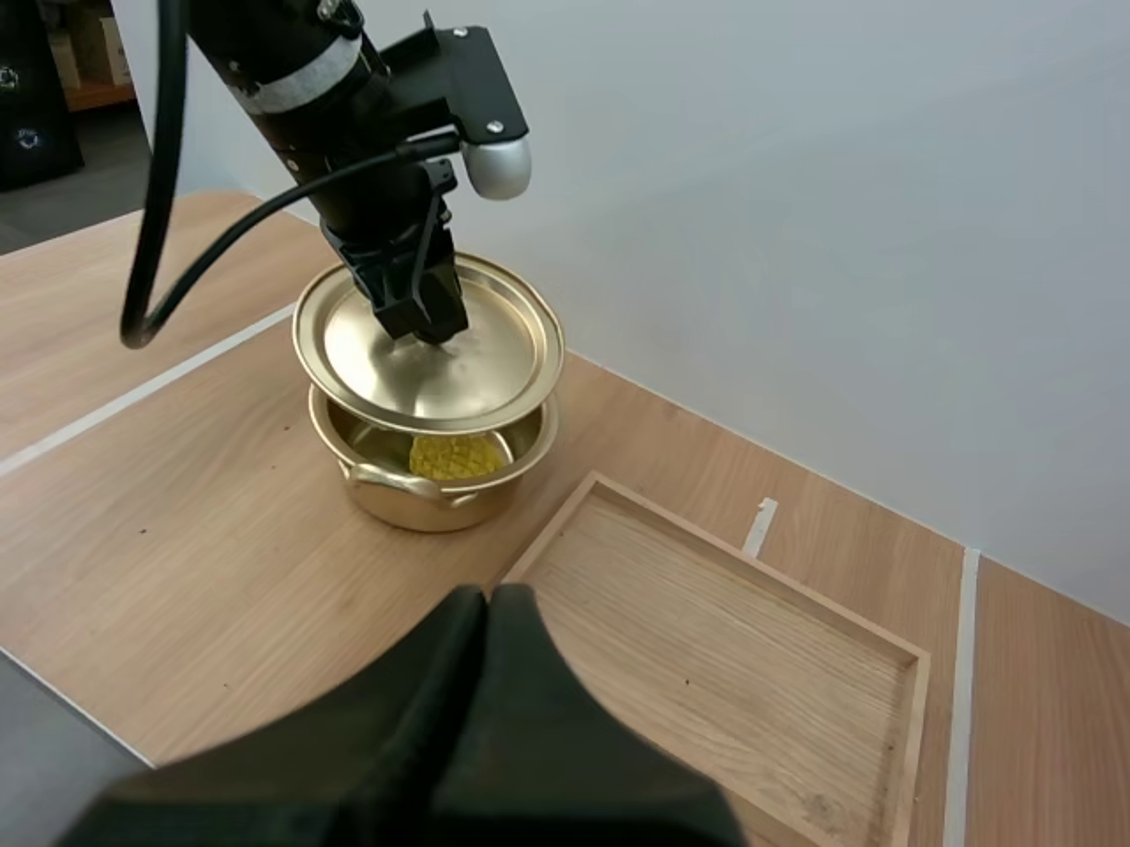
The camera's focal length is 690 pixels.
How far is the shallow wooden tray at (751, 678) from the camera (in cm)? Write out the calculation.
Actual size ~ 26.1 cm
Edges: (512, 568), (914, 787)
Size in pixels = sqrt((914 - 512)**2 + (787 - 568)**2) = 458 px
Depth = focal length * actual size / size in pixels = 690 * 26.1 / 458 = 39.3 cm
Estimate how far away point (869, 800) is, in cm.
38.3
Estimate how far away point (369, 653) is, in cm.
39.7
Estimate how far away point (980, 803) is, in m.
0.40
